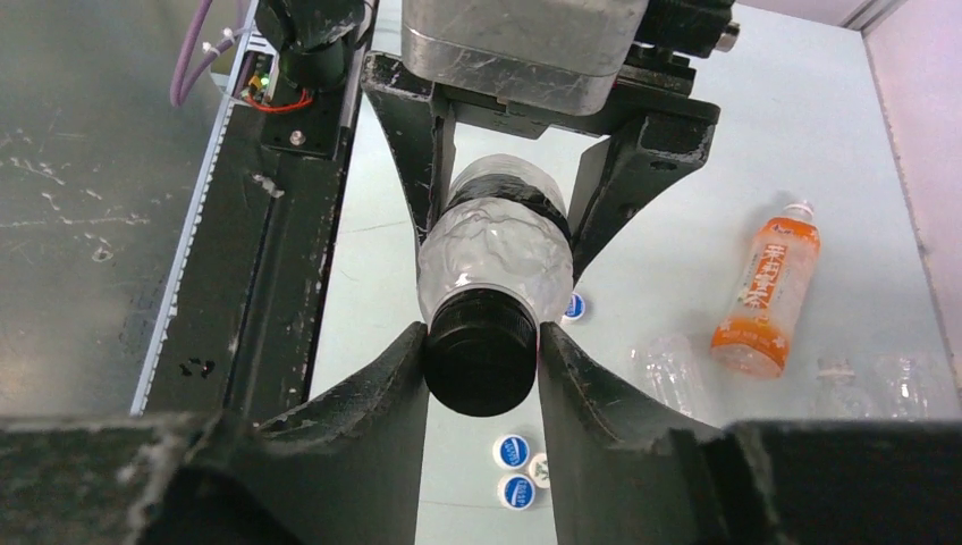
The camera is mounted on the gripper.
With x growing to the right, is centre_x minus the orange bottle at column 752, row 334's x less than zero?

yes

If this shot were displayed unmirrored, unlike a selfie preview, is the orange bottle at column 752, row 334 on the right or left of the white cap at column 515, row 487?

right

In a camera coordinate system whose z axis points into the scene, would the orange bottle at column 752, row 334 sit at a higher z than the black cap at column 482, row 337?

yes

